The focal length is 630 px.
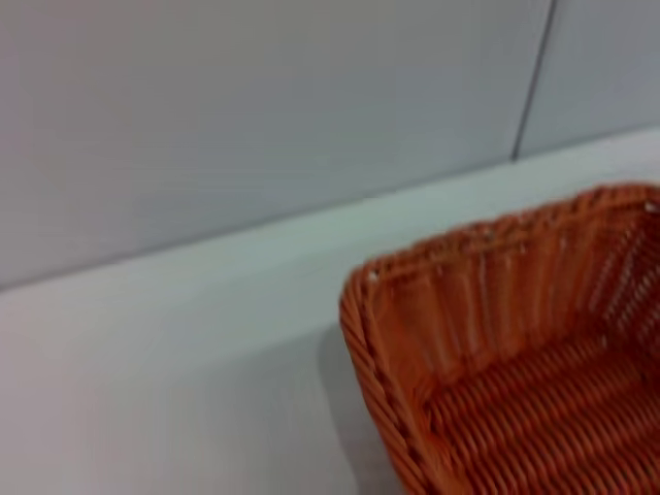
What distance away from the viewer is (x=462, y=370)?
1.264 ft

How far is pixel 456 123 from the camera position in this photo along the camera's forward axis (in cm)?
46.2

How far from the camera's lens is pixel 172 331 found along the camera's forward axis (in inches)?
16.18

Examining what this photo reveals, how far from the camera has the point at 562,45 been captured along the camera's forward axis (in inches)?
17.49

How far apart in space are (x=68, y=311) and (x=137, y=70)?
172 millimetres

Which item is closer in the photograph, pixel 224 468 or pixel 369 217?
pixel 224 468

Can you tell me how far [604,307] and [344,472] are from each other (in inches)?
7.73

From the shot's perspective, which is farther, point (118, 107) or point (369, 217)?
point (369, 217)

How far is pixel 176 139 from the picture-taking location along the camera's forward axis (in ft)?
1.278

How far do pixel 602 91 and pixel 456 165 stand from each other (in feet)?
0.411

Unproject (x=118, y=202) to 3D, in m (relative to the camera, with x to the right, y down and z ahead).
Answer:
(-0.132, -0.031, 0.407)

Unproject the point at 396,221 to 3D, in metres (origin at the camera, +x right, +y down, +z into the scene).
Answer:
(0.055, -0.022, 0.471)

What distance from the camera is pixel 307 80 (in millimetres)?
391

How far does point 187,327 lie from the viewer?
16.28 inches

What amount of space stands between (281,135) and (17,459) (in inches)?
9.73

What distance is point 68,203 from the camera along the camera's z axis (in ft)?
1.288

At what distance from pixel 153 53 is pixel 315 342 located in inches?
7.77

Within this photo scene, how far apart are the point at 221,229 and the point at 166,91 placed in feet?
0.406

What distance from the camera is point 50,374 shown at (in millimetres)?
389

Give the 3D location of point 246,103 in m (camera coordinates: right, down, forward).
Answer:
(-0.047, -0.090, 0.387)
